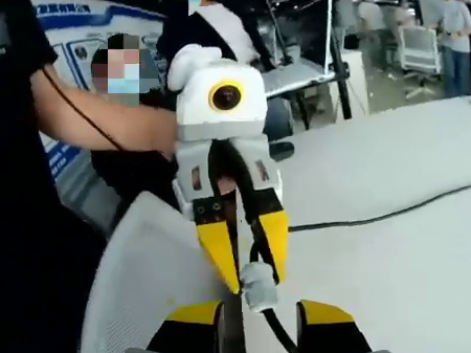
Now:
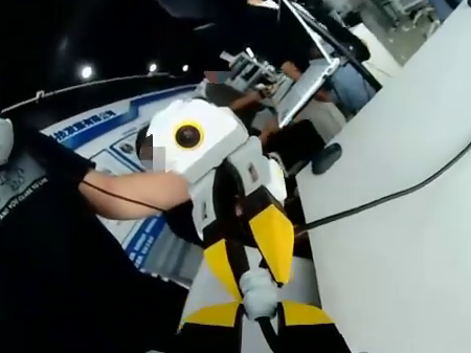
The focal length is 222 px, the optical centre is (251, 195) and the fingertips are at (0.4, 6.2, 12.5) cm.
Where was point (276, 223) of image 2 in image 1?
[285, 229]
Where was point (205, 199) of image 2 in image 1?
[197, 167]
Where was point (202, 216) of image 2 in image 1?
[193, 184]
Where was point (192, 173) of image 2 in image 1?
[189, 131]
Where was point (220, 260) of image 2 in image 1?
[219, 243]
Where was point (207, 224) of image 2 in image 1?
[201, 197]
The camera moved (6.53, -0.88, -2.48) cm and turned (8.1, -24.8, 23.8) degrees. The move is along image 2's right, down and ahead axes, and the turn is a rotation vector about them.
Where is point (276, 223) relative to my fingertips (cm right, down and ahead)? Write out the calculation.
In image 1: (285, 229)
Lens distortion: small
Corrected for the turn = (285, 229) rotated by (-8.1, 24.8, -23.8) degrees = (420, 228)
Disparity in x = 420 − 276 = 144 px
Pixels from centre = 420 − 251 = 169 px
Depth = (focal length × move right − pixels from centre × move ahead) ÷ disparity = (222 × 6.53 − 169 × (-2.48)) ÷ 144 = (1449.66 − (-419.12)) ÷ 144 = 1868.78 ÷ 144 = 13.0 cm
Right of the camera = (x − centre x) × depth ÷ focal length = (276 − 251) × 13.0 ÷ 222 = 1.5 cm
Down from the camera = (y − centre y) × depth ÷ focal length = (223 − 195) × 13.0 ÷ 222 = 1.6 cm
Offset = (right, down, depth) − fingertips = (1.5, 1.6, 13.0) − (0.4, 6.2, 12.5) = (1.1, -4.6, 0.5) cm
Is that point where the fingertips would close? no
